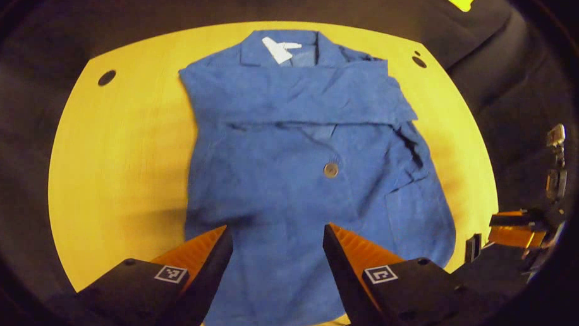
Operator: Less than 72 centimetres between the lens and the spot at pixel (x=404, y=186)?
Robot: yes
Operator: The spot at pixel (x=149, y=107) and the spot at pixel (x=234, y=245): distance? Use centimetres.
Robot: around 31.3 centimetres
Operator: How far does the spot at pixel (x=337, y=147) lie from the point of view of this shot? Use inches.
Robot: around 12.4 inches
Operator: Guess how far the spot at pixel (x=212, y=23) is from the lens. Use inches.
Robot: around 13.9 inches
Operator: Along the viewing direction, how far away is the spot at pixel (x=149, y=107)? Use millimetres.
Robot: around 300 millimetres
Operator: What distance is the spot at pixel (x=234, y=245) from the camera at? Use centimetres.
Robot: around 24.5 centimetres
